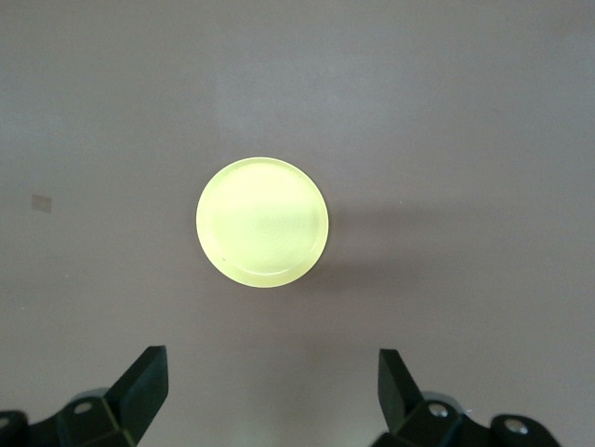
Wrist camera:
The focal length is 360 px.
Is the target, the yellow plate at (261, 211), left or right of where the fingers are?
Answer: left
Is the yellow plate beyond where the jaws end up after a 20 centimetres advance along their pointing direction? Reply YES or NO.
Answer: YES
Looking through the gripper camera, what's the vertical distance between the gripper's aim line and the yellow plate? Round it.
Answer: up: 4 centimetres
